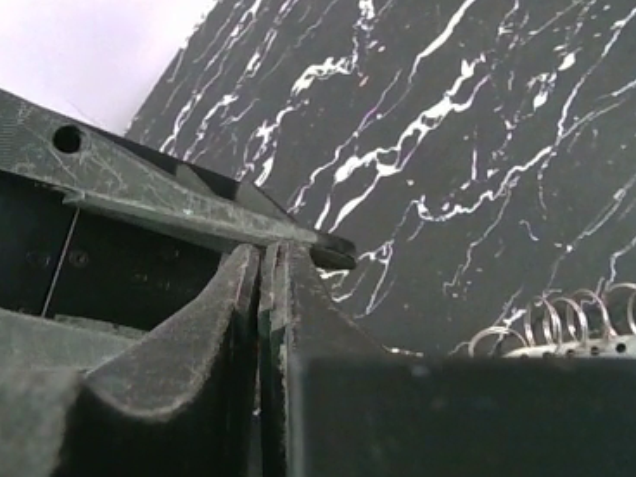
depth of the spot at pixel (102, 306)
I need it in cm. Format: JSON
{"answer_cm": 19.7}
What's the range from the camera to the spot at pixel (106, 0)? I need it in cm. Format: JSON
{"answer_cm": 66.6}
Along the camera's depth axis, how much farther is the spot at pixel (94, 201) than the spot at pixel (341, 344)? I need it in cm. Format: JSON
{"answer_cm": 8.2}
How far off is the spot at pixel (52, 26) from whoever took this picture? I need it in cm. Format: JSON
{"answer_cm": 66.4}
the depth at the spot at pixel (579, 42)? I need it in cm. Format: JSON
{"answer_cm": 32.0}
